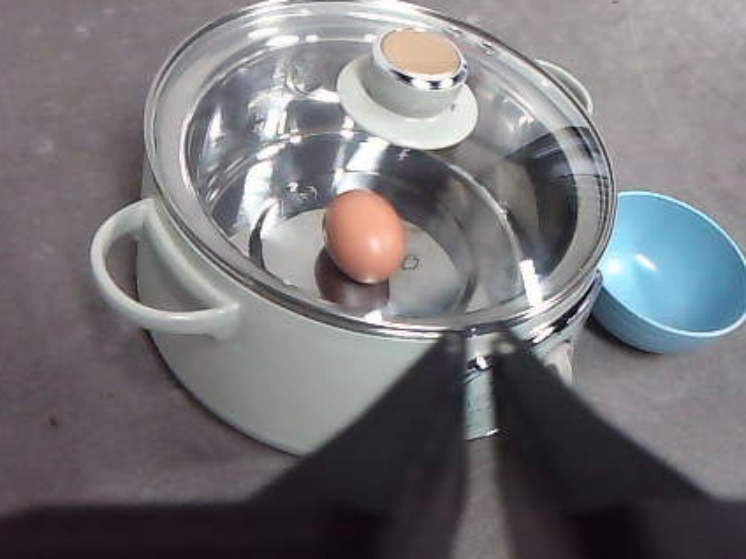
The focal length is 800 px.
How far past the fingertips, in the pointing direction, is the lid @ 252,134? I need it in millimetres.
roughly 315 mm
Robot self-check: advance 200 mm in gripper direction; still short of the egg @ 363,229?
yep
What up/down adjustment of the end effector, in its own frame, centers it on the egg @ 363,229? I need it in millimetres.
down: 98 mm
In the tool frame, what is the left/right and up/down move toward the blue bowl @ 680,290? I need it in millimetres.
right: 139 mm, down: 189 mm
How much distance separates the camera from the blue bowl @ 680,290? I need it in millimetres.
roughly 552 mm
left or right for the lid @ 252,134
left
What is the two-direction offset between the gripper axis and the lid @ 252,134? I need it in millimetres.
left: 127 mm, down: 57 mm
